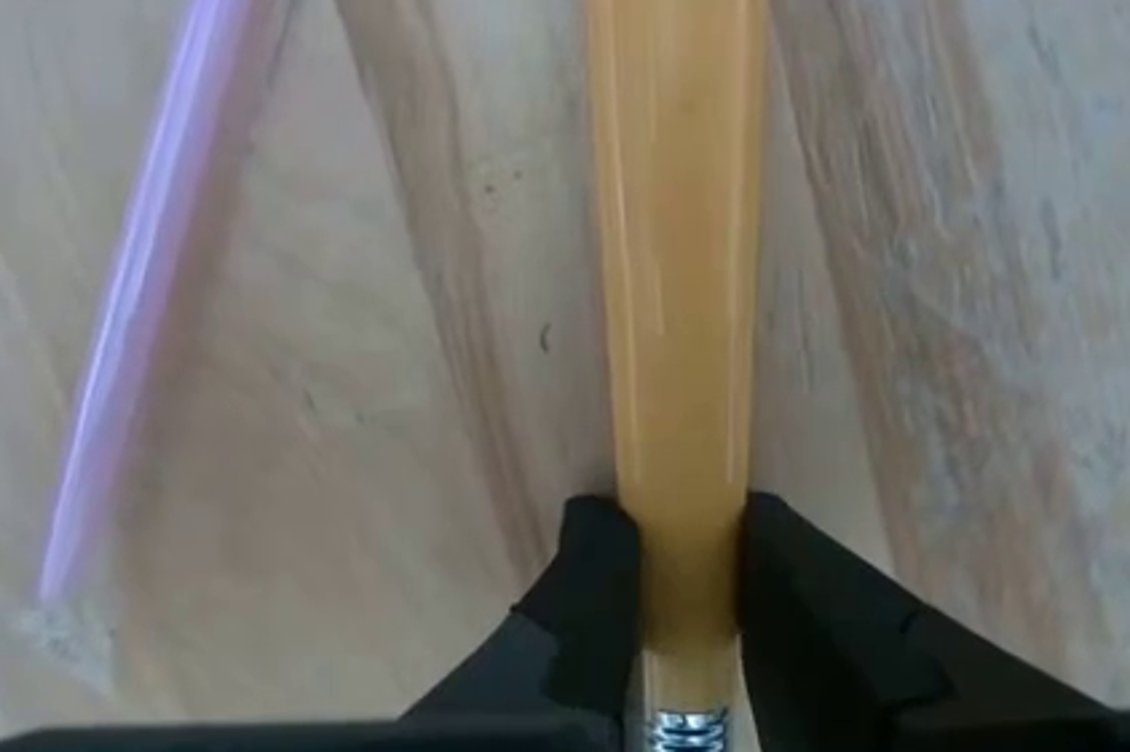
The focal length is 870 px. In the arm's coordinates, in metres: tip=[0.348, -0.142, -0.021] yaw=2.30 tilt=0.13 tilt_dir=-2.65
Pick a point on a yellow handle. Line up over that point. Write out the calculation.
Yellow handle: pixel (670, 287)
Spot straight below the gripper: (682, 525)
Error right in the image ≈ -0.003 m
Error up in the image ≈ 0.032 m
Image right, in the arm's axes = (cos(yaw), sin(yaw)) = (cos(2.30), sin(2.30)) = (-0.666, 0.746)
Image up, in the arm's axes = (-sin(yaw), cos(yaw)) = (-0.746, -0.666)
Move = error right · image right + error up · image up = -0.003 · (-0.666, 0.746) + 0.032 · (-0.746, -0.666) = (-0.022, -0.024) m
New position = tip + move = (0.348, -0.142) + (-0.022, -0.024) = (0.326, -0.166) m
Distance to move = √((-0.022)² + (-0.024)²) = 0.033 m
Lined up before moving (within 0.02 m)? 0.033 ≥ 0.02, so no
